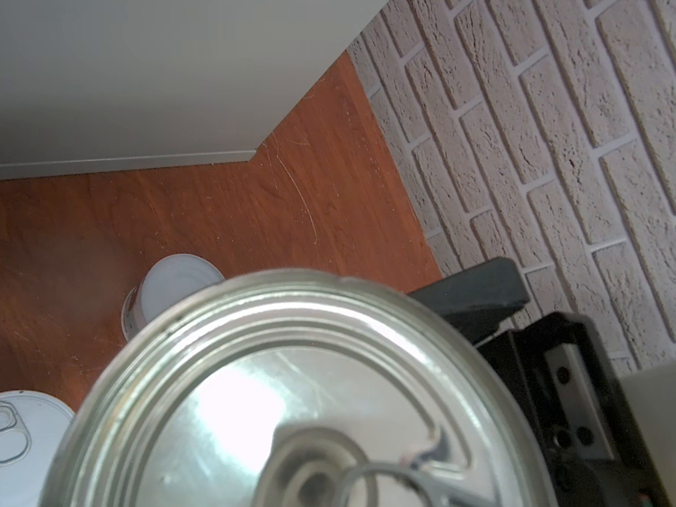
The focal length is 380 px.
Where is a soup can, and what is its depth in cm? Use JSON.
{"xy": [298, 466], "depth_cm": 7.1}
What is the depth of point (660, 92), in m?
0.444
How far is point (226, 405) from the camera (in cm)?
7.5
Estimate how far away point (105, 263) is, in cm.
32.7
